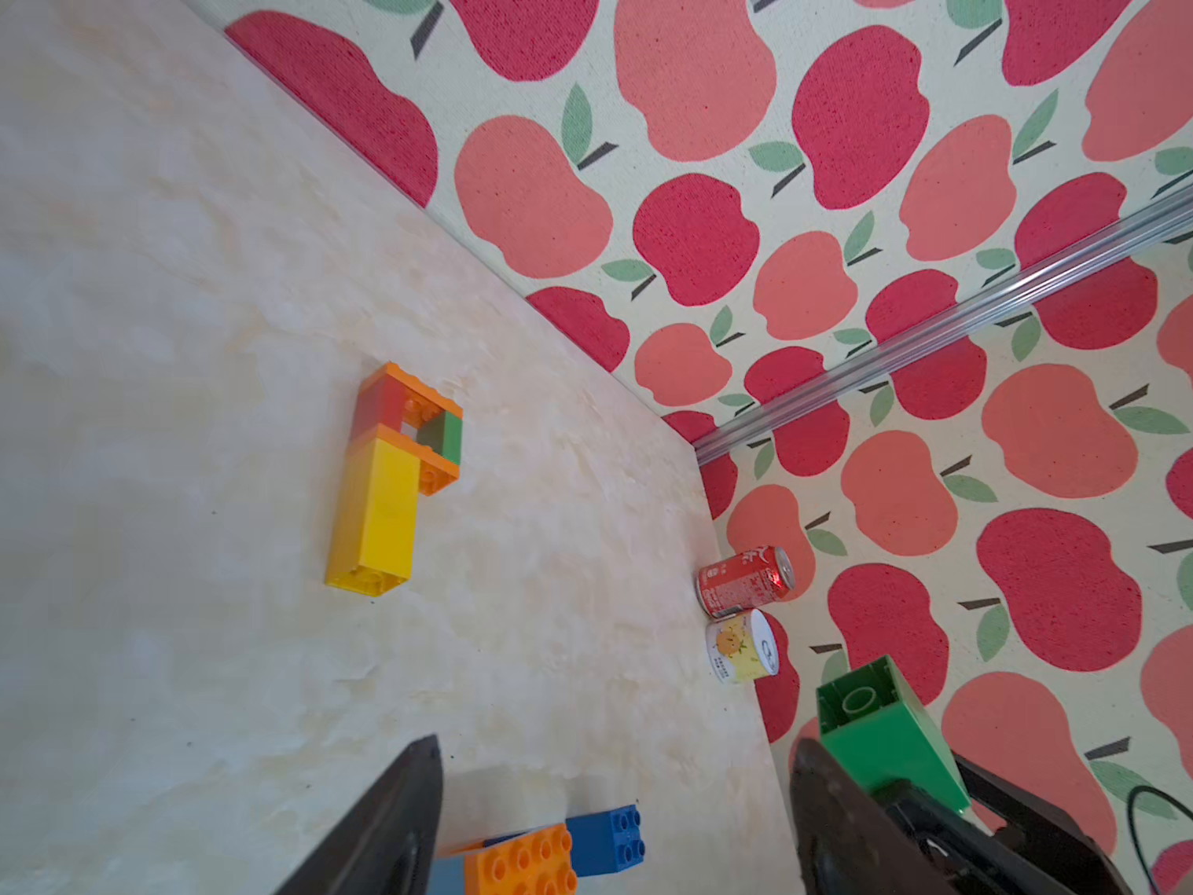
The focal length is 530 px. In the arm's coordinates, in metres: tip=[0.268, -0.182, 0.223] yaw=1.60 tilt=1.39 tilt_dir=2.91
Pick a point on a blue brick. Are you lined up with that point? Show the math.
Blue brick: at (606, 841)
Going straight down, the gripper lands at: (110, 888)
Error right in the picture ≈ 0.242 m
Error up in the picture ≈ 0.048 m
Picture right, in the arm's axes = (cos(yaw), sin(yaw)) = (cos(1.60), sin(1.60)) = (-0.029, 1.000)
Picture up, in the arm's axes = (-sin(yaw), cos(yaw)) = (-1.000, -0.029)
Move = error right * picture right + error up * picture up = 0.242 * (-0.029, 1.000) + 0.048 * (-1.000, -0.029) = (-0.055, 0.241) m
Target = tip + move = (0.268, -0.182) + (-0.055, 0.241) = (0.213, 0.059) m
Length of the move = sqrt((-0.055)^2 + 0.241^2) = 0.247 m
Lined up (within 0.02 m)? 0.247 >= 0.02, so no
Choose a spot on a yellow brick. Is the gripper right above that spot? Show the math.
Yellow brick: at (373, 513)
Going straight down, the gripper lands at: (110, 888)
Error right in the picture ≈ 0.023 m
Error up in the picture ≈ 0.157 m
Picture right, in the arm's axes = (cos(yaw), sin(yaw)) = (cos(1.60), sin(1.60)) = (-0.029, 1.000)
Picture up, in the arm's axes = (-sin(yaw), cos(yaw)) = (-1.000, -0.029)
Move = error right * picture right + error up * picture up = 0.023 * (-0.029, 1.000) + 0.157 * (-1.000, -0.029) = (-0.158, 0.018) m
Target = tip + move = (0.268, -0.182) + (-0.158, 0.018) = (0.110, -0.164) m
Length of the move = sqrt((-0.158)^2 + 0.018^2) = 0.159 m
Lined up (within 0.02 m)? 0.159 >= 0.02, so no
